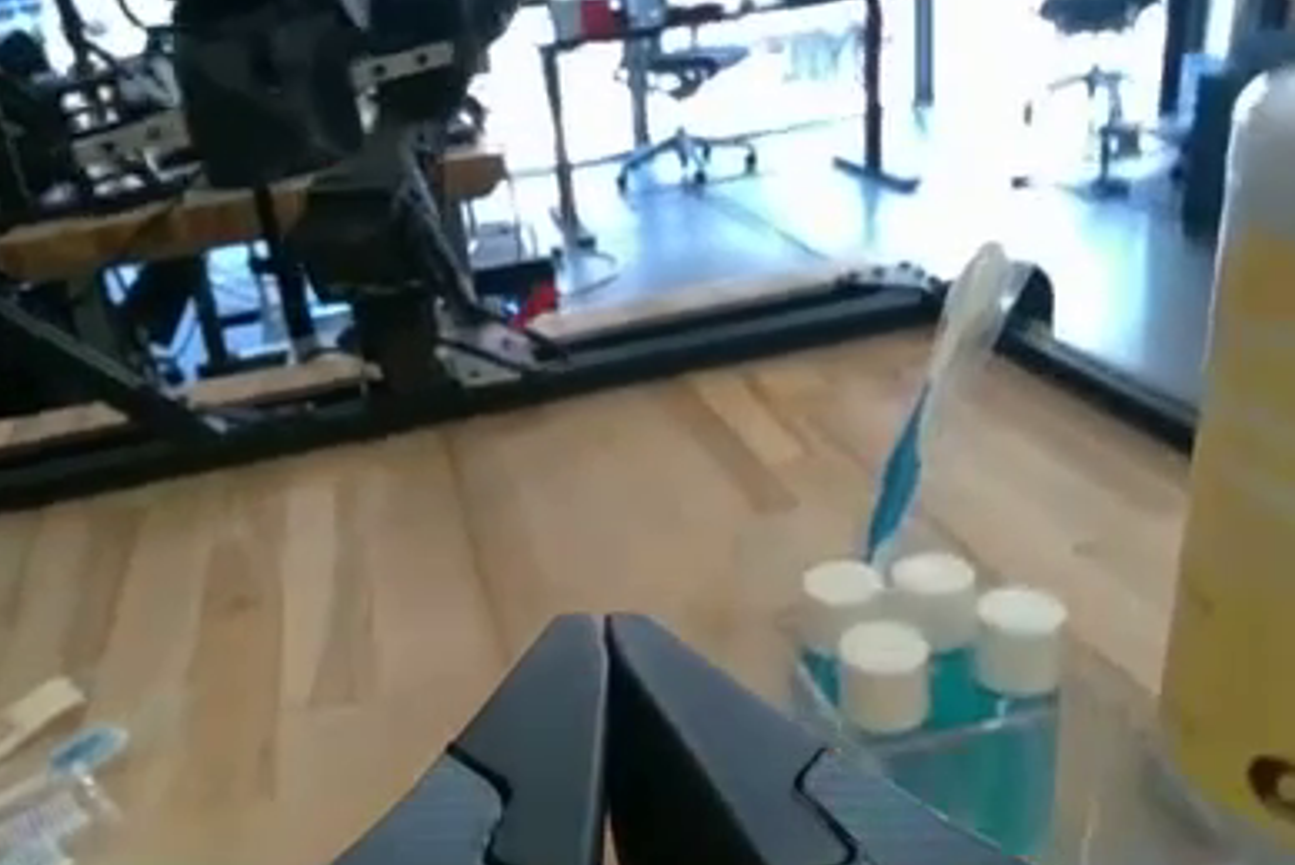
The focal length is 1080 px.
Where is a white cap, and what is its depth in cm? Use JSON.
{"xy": [1022, 612], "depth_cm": 28.4}
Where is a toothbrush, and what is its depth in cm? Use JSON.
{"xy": [95, 746], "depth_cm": 44.5}
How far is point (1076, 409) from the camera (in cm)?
59.2
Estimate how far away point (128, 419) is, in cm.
74.0
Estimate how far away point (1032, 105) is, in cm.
429.7
